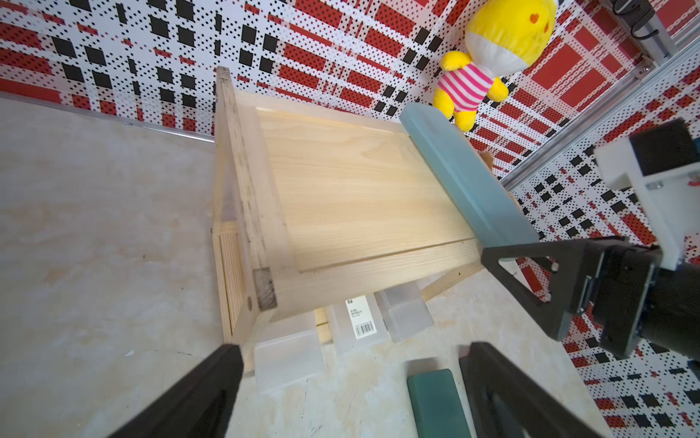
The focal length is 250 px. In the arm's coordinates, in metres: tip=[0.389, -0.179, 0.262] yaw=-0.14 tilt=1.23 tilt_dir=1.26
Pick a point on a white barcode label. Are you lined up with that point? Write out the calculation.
White barcode label: at (358, 307)
Where the gripper would land if lowered vertically: (252, 414)
Offset right in the picture ≈ 0.104 m
Offset up in the picture ≈ 0.110 m
Picture right, in the arm's axes = (cos(yaw), sin(yaw)) = (cos(-0.14), sin(-0.14)) = (0.990, -0.140)
Picture up, in the arm's axes = (-sin(yaw), cos(yaw)) = (0.140, 0.990)
Move = offset right × picture right + offset up × picture up = 0.104 × (0.990, -0.140) + 0.110 × (0.140, 0.990) = (0.118, 0.094) m
Target = tip + move = (0.389, -0.179) + (0.118, 0.094) = (0.507, -0.085) m
Distance to move = √(0.118² + 0.094²) = 0.151 m
Lined up (within 0.02 m)? 0.151 ≥ 0.02, so no
